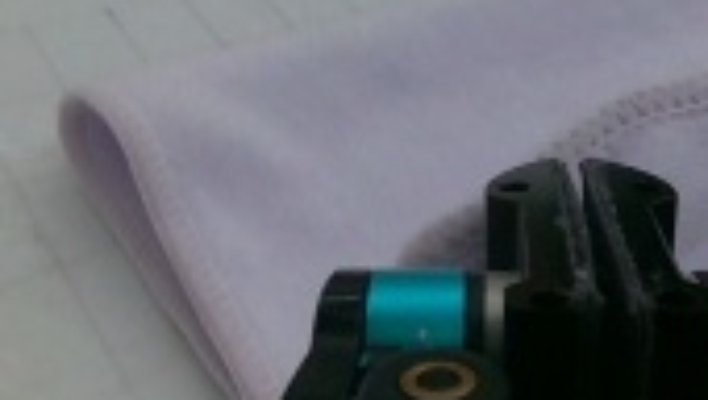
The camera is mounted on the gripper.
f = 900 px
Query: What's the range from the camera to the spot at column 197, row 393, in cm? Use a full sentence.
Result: Relative to the camera, the spot at column 197, row 393 sits at a depth of 16.2 cm.
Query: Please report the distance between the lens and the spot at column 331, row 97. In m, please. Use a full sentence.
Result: From where the picture was taken, the spot at column 331, row 97 is about 0.209 m away.
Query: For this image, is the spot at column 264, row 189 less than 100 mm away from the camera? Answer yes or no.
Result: no
